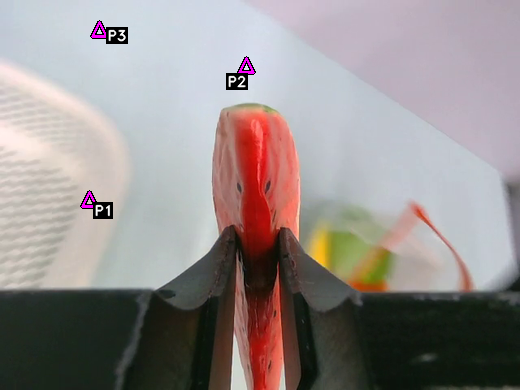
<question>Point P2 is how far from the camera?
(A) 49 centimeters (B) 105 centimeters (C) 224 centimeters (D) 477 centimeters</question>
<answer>(A)</answer>
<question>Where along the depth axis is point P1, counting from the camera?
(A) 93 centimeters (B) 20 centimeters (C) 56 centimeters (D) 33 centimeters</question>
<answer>(D)</answer>
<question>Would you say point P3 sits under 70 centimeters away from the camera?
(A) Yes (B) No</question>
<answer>(A)</answer>
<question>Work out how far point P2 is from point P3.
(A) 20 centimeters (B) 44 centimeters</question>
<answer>(A)</answer>
